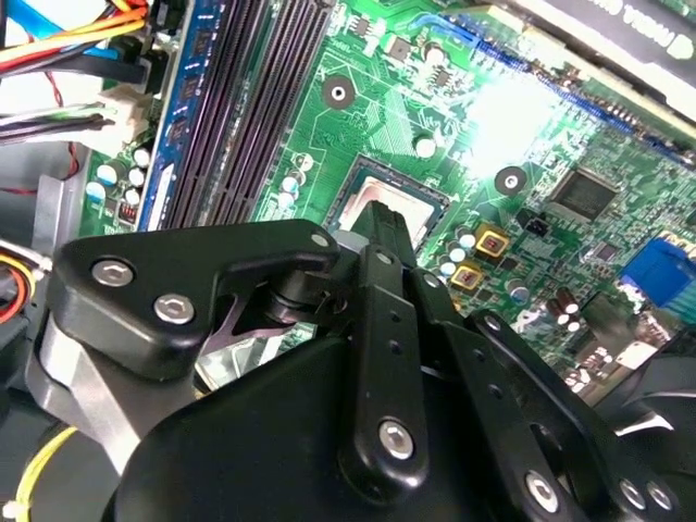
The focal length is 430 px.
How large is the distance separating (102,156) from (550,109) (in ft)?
0.568

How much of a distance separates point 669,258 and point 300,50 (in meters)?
0.164

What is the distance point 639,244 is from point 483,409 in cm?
14.6

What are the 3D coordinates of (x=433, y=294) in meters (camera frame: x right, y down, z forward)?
(0.024, 0.010, 0.122)

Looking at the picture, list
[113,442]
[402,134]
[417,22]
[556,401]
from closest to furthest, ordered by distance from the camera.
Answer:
1. [113,442]
2. [556,401]
3. [417,22]
4. [402,134]

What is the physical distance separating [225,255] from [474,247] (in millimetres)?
122

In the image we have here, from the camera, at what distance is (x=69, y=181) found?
7.36 inches

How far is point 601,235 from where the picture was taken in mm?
180

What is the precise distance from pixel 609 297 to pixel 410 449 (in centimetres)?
16.9

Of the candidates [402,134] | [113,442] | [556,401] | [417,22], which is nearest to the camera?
[113,442]

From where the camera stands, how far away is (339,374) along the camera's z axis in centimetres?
7.9

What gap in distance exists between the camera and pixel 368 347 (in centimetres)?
7.9

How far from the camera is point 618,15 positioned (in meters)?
0.080

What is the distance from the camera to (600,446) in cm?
9.2

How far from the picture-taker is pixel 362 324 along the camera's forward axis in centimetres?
8.6

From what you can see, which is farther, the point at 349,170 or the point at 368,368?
the point at 349,170

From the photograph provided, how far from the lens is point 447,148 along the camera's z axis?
0.541 ft

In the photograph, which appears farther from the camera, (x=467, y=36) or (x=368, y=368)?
(x=467, y=36)

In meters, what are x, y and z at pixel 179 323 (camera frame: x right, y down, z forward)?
(-0.027, 0.010, 0.069)

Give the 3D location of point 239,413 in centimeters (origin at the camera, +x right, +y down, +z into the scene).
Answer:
(-1.6, 2.3, 6.3)

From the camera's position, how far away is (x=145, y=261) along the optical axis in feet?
0.253

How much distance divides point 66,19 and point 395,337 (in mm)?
125

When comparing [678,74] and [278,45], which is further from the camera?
[278,45]
